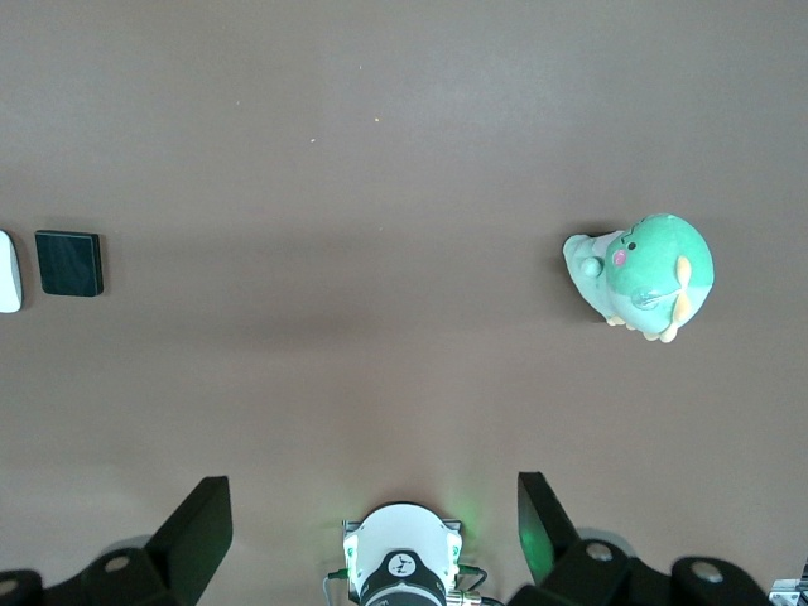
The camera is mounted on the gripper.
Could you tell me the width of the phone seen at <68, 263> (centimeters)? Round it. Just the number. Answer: 8
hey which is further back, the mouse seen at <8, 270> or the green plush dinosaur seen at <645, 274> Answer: mouse
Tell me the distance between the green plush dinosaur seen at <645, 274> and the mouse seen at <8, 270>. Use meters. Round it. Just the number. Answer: 0.78
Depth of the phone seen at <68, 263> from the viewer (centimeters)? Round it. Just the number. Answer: 63
